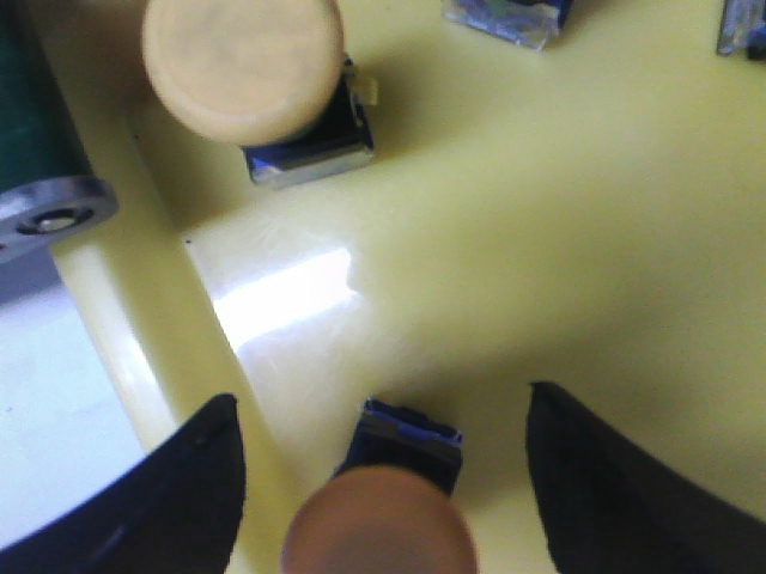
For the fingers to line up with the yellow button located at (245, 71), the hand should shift 2.8 centimetres left.
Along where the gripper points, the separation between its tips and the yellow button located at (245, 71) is 2.0 centimetres.
